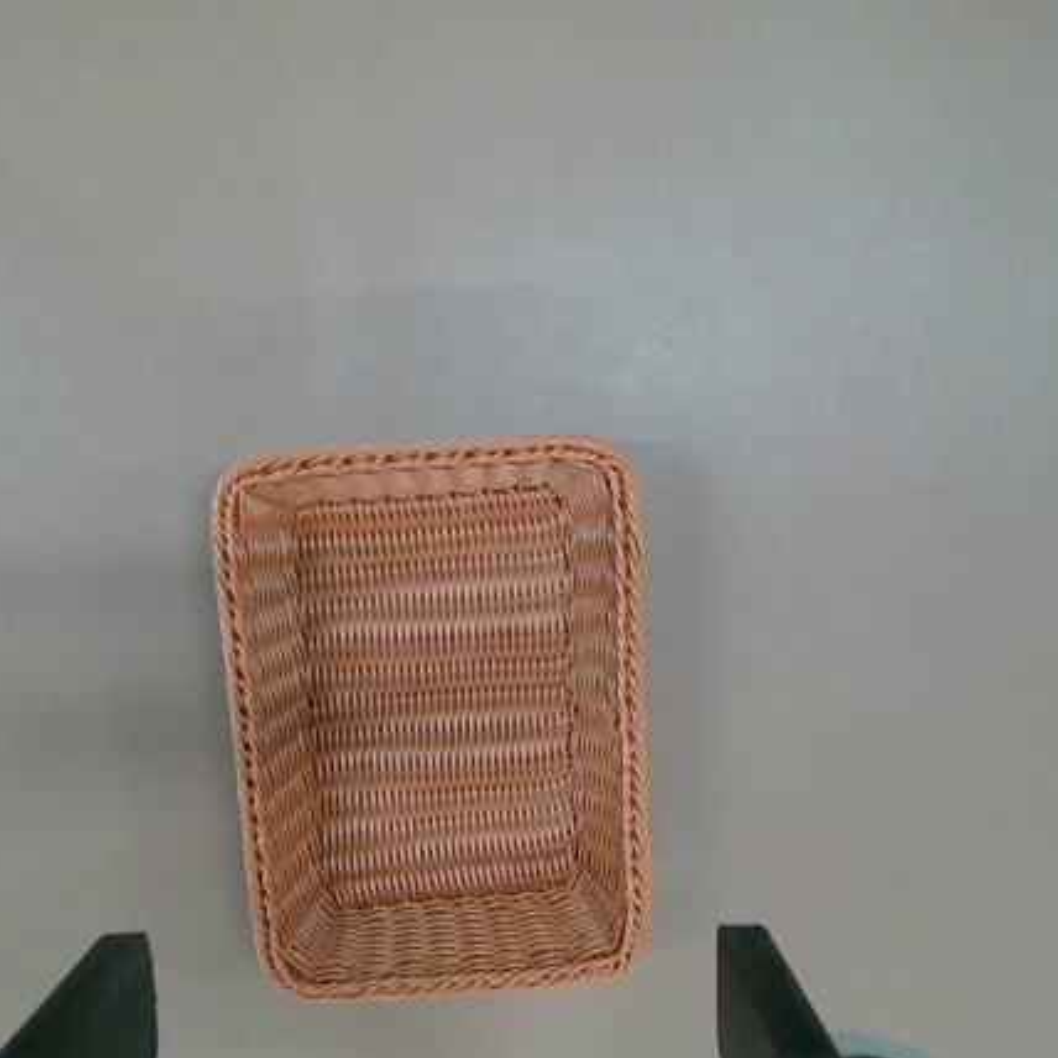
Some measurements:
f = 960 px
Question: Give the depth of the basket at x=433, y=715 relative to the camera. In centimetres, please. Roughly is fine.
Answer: around 62 cm

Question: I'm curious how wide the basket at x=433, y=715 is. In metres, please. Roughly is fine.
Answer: around 0.24 m

